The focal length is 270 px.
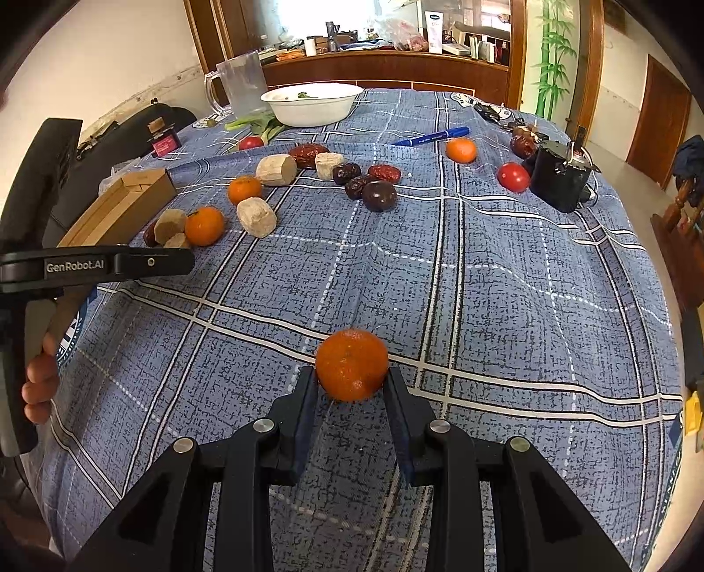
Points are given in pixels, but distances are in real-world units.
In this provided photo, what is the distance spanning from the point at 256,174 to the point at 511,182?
24.1 cm

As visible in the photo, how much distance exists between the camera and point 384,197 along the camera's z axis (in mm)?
193

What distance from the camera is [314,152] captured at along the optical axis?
24.1 cm

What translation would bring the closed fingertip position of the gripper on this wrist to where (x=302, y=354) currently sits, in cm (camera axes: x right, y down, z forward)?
(-2.5, -0.9, 1.3)

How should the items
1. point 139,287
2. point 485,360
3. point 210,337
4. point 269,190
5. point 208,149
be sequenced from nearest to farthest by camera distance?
point 485,360 < point 210,337 < point 139,287 < point 269,190 < point 208,149

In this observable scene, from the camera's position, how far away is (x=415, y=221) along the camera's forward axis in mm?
193

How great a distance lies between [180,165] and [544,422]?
478 millimetres

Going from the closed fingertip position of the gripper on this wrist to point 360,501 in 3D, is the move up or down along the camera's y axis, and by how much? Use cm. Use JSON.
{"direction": "down", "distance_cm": 5.2}

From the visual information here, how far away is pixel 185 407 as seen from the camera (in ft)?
0.42

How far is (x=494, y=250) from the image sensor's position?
0.16 m

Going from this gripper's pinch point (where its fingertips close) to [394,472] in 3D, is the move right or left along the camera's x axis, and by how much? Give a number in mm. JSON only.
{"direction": "right", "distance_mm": 20}

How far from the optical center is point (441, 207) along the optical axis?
198mm

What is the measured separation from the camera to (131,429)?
0.396 ft

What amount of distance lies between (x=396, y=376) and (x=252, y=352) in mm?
85

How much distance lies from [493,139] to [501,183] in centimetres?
12.8

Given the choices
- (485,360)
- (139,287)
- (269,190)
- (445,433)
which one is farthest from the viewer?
(269,190)

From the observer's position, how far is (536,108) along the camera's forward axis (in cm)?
58.2

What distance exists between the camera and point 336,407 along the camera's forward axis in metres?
0.12

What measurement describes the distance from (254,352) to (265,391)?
2.5 centimetres

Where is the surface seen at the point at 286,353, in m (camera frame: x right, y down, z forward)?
(-0.033, 0.027, 0.144)

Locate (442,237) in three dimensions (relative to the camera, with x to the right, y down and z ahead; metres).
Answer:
(0.068, -0.047, 0.180)

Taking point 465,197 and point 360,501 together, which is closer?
point 360,501

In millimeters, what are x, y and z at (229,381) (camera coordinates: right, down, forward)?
(-66, 44, 137)

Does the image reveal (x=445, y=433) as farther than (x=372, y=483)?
No

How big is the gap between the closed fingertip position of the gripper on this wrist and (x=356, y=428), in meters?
0.03

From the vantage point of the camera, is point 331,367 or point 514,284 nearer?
point 331,367

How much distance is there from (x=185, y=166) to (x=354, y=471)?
41.6cm
